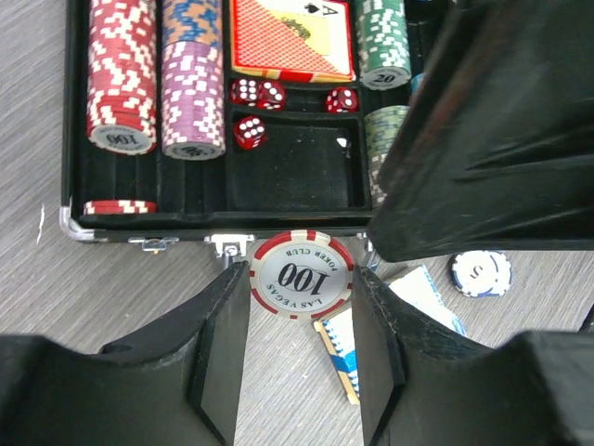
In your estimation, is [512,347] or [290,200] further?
[290,200]

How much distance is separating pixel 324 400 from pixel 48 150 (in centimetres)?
25.4

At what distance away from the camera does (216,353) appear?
0.09 m

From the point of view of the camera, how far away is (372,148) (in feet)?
0.96

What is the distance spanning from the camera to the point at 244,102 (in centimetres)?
28.1

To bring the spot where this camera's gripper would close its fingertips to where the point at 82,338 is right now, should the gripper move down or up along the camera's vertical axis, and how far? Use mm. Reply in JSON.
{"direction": "down", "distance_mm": 54}

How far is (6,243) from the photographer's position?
0.25m

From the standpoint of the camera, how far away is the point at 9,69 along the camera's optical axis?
269 millimetres

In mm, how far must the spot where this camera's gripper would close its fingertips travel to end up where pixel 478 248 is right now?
66

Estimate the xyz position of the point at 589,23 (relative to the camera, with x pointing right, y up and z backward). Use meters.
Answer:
(0.053, 0.036, -0.071)

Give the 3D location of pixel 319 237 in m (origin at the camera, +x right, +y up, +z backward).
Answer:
(0.008, -0.005, -0.139)

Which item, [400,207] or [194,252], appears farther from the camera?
[194,252]

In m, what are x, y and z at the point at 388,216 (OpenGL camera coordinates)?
(0.025, 0.002, -0.108)

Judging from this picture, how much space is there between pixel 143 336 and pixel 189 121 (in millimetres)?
188

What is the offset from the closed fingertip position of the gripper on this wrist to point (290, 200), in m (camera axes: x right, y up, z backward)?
(-0.005, 0.035, -0.148)

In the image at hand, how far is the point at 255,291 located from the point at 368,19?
0.25 metres

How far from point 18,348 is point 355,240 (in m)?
0.28

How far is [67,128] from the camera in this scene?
0.24 m

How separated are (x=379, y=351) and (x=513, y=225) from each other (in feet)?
0.16

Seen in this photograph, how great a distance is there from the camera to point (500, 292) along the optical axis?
33.6 cm

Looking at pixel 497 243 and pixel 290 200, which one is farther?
pixel 290 200

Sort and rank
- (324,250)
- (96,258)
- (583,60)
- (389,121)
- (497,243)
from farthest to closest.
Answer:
(389,121)
(96,258)
(324,250)
(497,243)
(583,60)

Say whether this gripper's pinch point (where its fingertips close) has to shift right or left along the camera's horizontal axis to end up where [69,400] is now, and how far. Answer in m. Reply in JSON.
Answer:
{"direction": "left", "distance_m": 0.023}

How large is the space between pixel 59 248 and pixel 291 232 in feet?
0.63

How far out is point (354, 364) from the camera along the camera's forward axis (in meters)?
0.27

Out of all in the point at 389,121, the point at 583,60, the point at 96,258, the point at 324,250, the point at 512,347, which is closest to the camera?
the point at 512,347

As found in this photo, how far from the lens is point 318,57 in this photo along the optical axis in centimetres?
30.0
